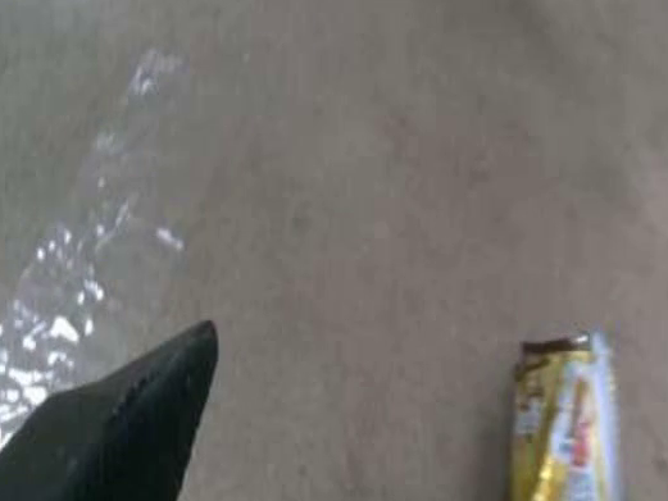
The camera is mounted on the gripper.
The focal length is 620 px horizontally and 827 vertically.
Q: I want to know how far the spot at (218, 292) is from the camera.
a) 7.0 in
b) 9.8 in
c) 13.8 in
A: b)
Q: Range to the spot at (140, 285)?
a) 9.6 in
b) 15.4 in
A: a)
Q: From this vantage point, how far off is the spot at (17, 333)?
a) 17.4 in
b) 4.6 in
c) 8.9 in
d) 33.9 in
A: c)
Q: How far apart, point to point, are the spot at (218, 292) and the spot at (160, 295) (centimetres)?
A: 2.0 cm.
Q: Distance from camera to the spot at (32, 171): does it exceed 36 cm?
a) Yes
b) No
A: b)
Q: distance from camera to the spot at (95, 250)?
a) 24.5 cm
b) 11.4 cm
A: a)
